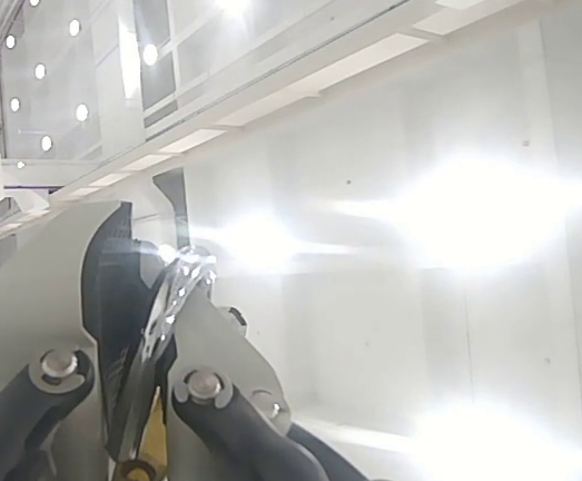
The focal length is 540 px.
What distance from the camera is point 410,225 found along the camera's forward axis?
4510mm

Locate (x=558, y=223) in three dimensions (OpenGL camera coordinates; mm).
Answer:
(1760, 111, -4058)

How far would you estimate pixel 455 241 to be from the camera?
4.36 m

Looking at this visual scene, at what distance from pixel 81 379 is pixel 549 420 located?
450.3 centimetres

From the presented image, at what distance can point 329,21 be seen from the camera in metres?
4.80

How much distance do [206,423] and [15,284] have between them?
43mm

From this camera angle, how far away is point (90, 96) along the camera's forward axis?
18.775ft

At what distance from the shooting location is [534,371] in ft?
13.46

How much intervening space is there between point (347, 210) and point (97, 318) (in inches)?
185.27

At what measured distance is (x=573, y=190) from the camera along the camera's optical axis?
4.03 meters

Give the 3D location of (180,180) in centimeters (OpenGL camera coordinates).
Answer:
(-118.6, 65.8, -578.4)

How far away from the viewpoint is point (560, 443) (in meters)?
4.01

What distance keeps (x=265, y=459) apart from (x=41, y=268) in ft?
0.17

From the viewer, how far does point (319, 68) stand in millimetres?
4513

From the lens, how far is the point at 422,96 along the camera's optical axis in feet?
14.84

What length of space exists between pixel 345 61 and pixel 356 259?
1.61 metres

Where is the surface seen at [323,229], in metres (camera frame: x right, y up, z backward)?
(0.268, 0.091, -4.855)
